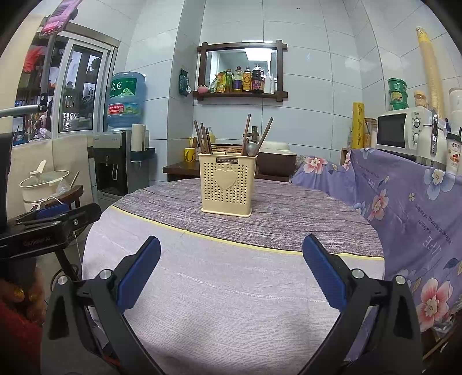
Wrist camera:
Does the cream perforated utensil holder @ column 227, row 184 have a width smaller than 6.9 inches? Yep.
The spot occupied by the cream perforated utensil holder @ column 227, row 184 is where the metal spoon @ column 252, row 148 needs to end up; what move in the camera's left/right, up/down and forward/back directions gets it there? 2.6 inches left, 3.7 inches down, 0.6 inches back.
